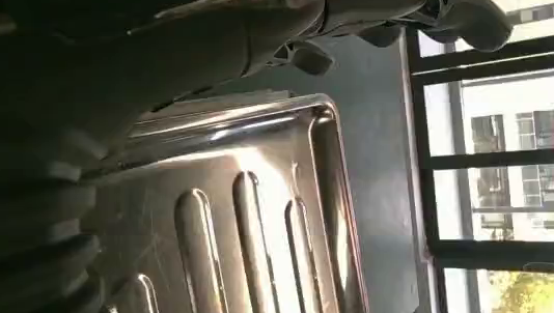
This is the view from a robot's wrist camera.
> How far does the camera sit from point x=168, y=143? Answer in a sentence.
In this image, the depth of point x=168, y=143 is roughly 9.3 inches.
> Is point x=354, y=289 located more distant from the camera compared to point x=222, y=174?
Yes.
> Find which of point x=304, y=222 and point x=219, y=248 lies farther from the camera. Answer in a sentence.
Of point x=304, y=222 and point x=219, y=248, the one farther from the camera is point x=304, y=222.
> What's the spatial distance between point x=226, y=163 and point x=168, y=143? Answer in a sentence.
The distance from point x=226, y=163 to point x=168, y=143 is 1.9 inches.
> Tell me the distance from the viewpoint to point x=226, y=163. Answer in a sentence.
Point x=226, y=163 is at a depth of 10.8 inches.
> How far from point x=222, y=174 is point x=219, y=248? Answer in a sentence.
A string stretched from point x=219, y=248 to point x=222, y=174 would measure 1.7 inches.
